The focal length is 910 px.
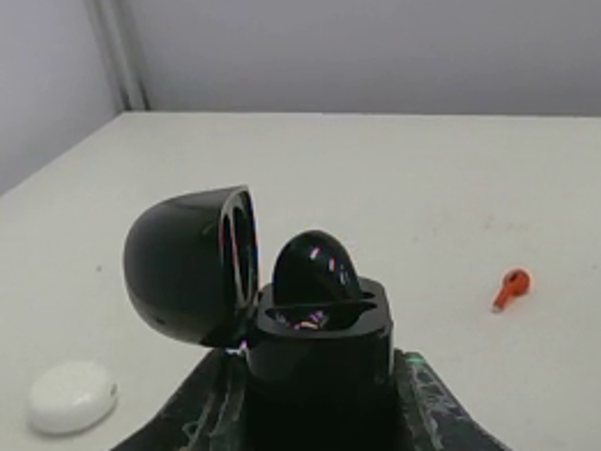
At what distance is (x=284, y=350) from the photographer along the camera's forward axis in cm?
11.9

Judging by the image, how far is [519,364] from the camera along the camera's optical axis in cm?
46.8

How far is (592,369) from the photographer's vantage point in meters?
0.453

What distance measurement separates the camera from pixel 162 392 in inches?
19.81

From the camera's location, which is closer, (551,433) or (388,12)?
(551,433)

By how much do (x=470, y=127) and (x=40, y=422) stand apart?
426 mm

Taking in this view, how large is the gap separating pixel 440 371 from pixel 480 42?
391mm

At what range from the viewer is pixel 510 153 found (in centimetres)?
68.9

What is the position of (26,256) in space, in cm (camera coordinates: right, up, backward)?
(-20.6, -2.4, -68.4)

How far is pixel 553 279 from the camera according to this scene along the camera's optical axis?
531mm

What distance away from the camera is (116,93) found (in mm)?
960

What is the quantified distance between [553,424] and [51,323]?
13.02 inches

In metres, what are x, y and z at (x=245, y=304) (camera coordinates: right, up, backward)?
(-0.008, -0.011, -0.126)

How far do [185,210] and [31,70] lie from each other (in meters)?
0.773

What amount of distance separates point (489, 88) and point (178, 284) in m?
0.704

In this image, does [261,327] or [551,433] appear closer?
[261,327]

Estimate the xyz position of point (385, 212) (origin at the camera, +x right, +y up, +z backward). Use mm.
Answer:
(61, 9, -642)

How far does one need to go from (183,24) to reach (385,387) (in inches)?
32.47

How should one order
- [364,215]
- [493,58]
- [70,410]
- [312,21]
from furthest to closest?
1. [312,21]
2. [493,58]
3. [364,215]
4. [70,410]

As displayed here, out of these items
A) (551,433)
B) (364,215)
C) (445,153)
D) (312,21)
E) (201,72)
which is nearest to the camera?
(551,433)

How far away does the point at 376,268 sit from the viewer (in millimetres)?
579

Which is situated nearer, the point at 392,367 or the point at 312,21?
the point at 392,367

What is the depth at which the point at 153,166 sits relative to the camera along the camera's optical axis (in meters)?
0.795
